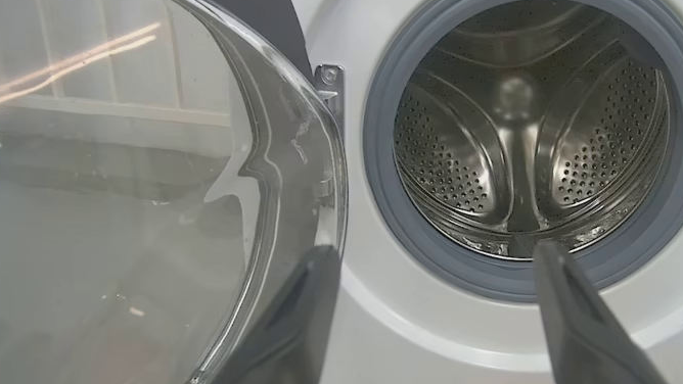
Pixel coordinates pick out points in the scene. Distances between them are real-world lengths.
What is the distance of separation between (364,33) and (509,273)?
0.29 metres

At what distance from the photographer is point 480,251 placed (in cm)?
53.5

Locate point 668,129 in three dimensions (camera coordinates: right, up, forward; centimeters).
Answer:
(30.5, 5.8, 42.3)

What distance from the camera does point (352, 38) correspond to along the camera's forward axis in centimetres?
45.8

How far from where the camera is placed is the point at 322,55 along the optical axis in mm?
471

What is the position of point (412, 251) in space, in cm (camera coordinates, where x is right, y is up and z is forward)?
(7.5, -6.4, 52.3)

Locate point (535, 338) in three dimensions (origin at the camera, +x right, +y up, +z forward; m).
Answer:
(0.211, -0.163, 0.525)

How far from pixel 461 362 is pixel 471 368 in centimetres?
1.4

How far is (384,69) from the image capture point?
1.502 ft

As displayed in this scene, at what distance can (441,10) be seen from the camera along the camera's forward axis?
0.42m

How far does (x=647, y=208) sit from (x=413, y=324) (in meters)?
0.28

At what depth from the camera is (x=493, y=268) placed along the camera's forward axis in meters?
0.53

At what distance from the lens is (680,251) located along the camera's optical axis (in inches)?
17.66

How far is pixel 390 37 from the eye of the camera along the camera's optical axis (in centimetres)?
44.7

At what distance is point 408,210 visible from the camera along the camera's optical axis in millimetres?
511

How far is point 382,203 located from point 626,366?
44.5 centimetres
